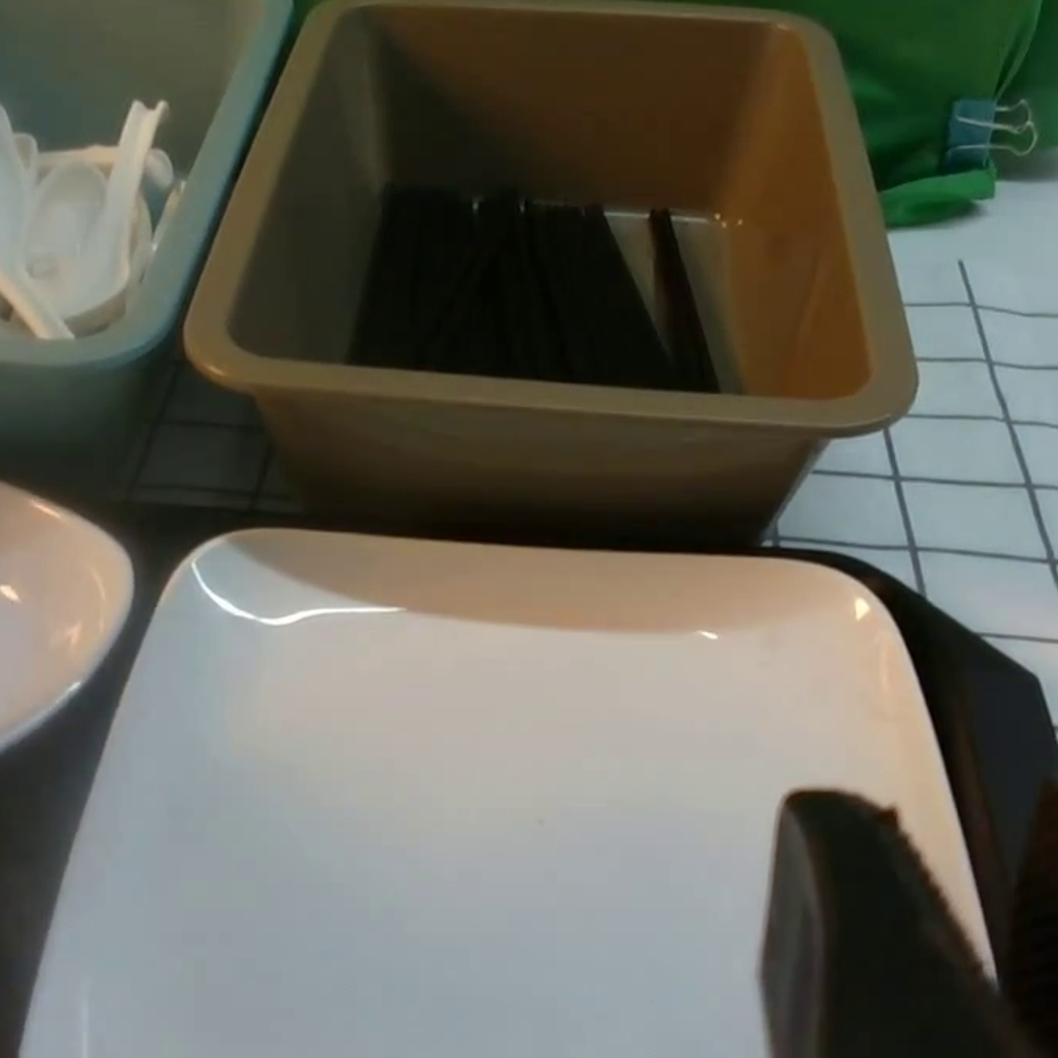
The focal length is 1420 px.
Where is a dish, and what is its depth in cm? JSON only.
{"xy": [459, 755], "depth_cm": 43.0}
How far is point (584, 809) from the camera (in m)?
0.42
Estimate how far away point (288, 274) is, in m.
0.52
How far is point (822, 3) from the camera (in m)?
0.64
